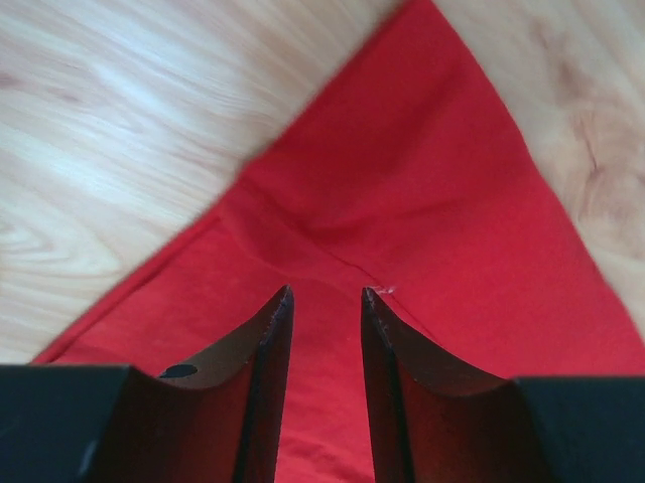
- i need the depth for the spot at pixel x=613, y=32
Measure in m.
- 0.167 metres
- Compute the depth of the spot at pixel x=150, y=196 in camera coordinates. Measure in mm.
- 176 millimetres
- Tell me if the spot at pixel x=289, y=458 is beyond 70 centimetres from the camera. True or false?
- false
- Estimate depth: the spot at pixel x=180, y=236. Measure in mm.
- 188 millimetres
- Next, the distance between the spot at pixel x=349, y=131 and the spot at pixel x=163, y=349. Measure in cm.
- 16.0 centimetres
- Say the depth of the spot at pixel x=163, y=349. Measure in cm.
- 22.4 centimetres
